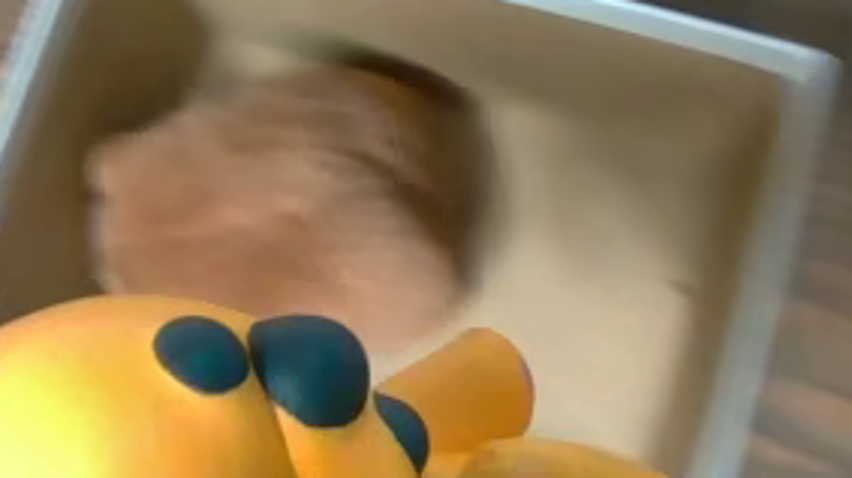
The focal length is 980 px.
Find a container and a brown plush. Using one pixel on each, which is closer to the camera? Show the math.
Container: at (651, 109), depth ≈ 28.2 cm
Brown plush: at (284, 196), depth ≈ 25.6 cm
Comparison: 25.6 < 28.2
Answer: brown plush
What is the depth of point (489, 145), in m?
0.322
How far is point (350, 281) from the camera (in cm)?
26.3
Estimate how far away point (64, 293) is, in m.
0.290
